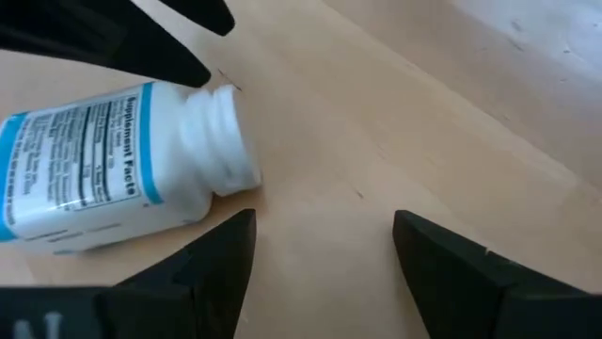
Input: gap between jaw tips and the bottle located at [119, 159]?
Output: 7.1 cm
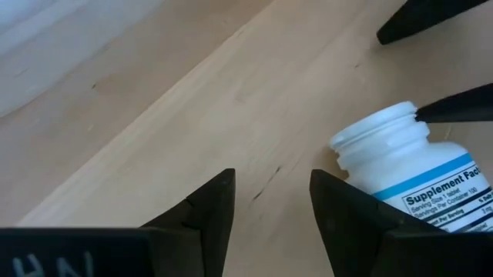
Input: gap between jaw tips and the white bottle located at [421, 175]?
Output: 5.7 cm
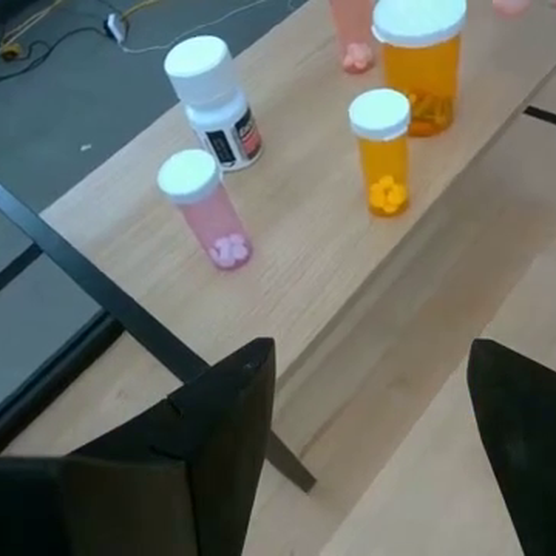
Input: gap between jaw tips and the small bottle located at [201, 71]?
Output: 19.6 cm
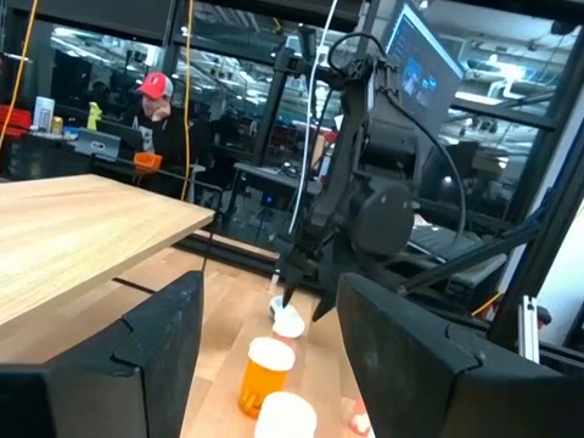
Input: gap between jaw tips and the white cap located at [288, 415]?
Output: 20.6 cm
